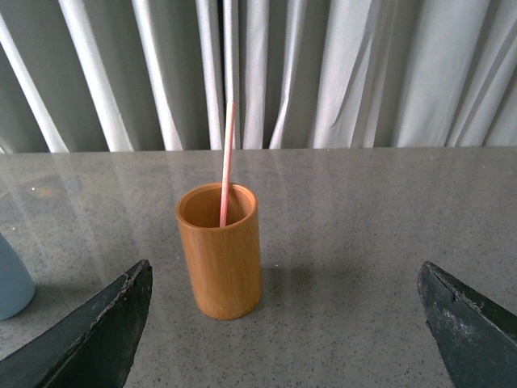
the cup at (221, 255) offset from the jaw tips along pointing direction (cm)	15.8
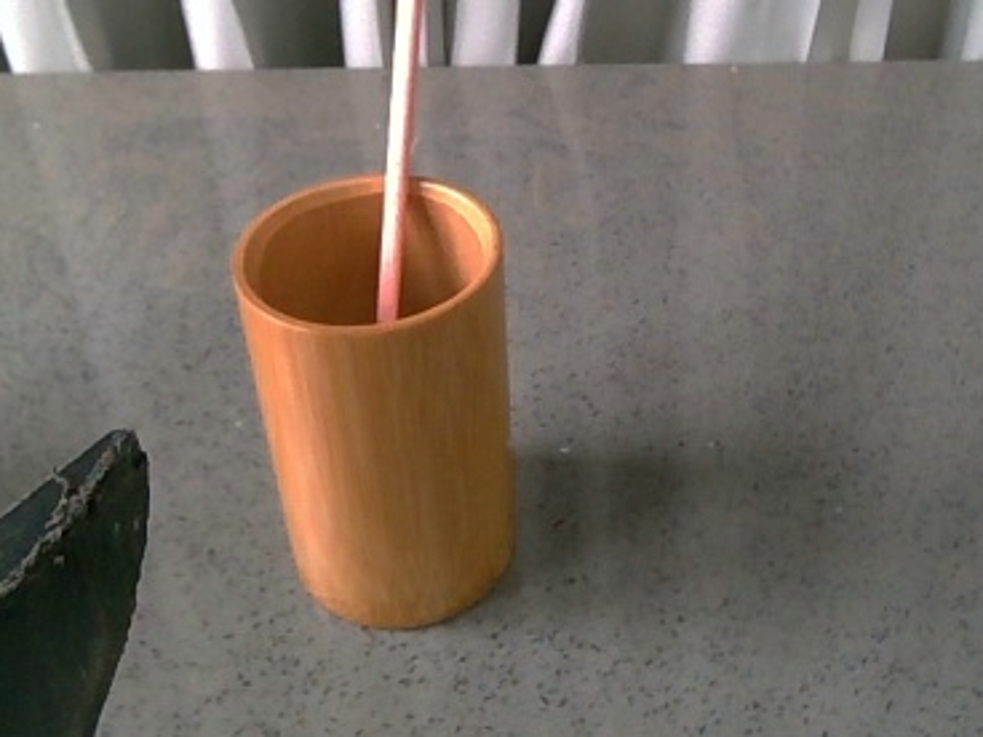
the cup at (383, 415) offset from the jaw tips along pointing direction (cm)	15.7
